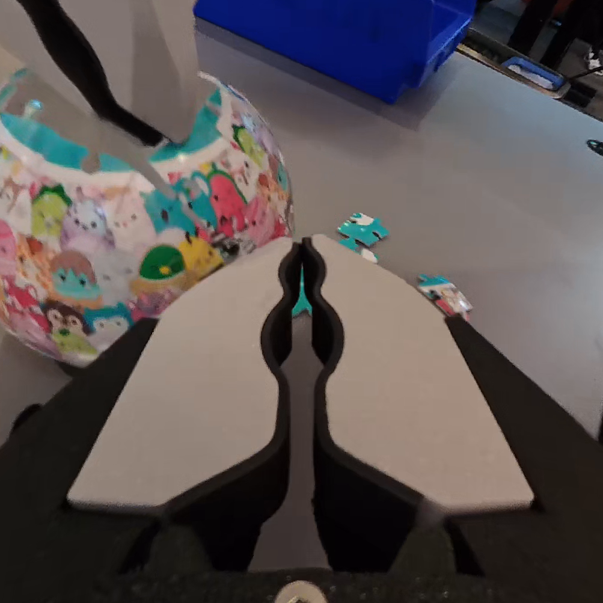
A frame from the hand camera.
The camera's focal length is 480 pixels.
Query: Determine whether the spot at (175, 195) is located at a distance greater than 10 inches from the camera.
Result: no
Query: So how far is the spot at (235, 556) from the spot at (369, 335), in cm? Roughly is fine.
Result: around 14 centimeters
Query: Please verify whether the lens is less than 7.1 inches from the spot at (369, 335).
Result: yes
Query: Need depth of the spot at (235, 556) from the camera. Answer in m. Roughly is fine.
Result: around 0.19 meters
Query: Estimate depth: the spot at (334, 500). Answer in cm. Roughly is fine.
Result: around 8 centimeters
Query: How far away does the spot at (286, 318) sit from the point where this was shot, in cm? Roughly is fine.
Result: around 10 centimeters
